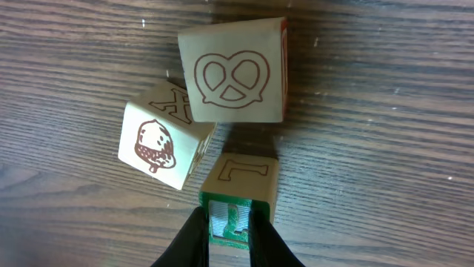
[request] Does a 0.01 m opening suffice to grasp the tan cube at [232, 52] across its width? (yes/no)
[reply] No
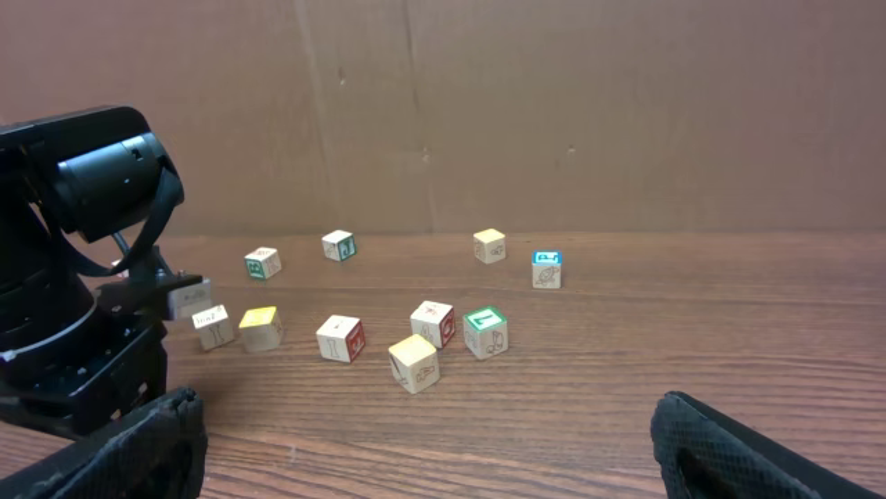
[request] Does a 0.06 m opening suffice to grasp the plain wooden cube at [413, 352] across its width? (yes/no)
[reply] Yes
